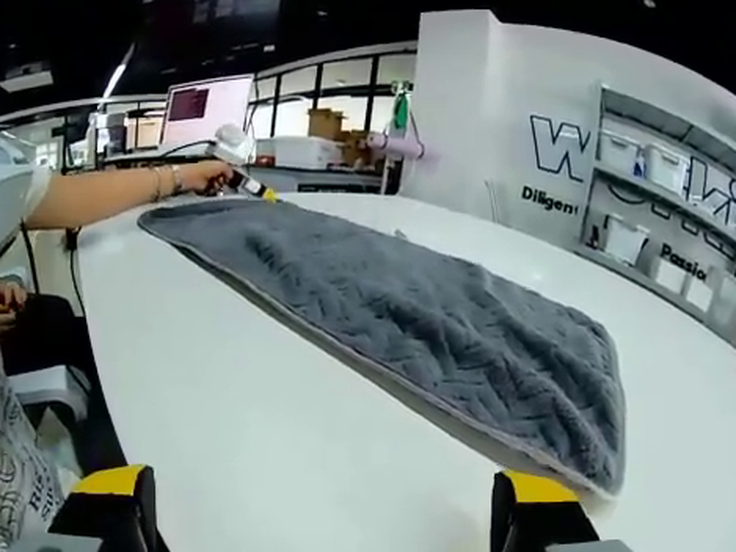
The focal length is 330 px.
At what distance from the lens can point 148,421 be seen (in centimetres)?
13.2

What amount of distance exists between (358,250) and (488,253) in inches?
12.77

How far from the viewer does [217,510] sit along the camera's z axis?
0.326 feet

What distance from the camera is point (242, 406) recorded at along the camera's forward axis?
0.529 feet

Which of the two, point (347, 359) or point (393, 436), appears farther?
point (347, 359)

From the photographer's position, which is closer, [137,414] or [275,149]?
[137,414]

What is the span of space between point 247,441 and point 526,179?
10.459 feet

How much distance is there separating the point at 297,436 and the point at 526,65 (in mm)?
3516

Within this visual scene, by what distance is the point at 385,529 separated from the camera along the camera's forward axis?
108mm

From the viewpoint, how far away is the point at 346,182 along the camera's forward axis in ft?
9.161

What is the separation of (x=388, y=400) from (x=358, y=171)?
3.002 metres

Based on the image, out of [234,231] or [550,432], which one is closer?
[550,432]

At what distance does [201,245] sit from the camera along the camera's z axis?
37.6cm

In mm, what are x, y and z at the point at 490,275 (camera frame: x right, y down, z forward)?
(169, -4, 437)

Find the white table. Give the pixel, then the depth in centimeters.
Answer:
(292, 493), 11.8 centimeters

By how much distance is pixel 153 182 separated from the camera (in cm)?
47.0

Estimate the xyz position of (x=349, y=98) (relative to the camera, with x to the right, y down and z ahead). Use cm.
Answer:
(-19.7, -265.6, 441.5)

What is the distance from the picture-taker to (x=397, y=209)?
990mm
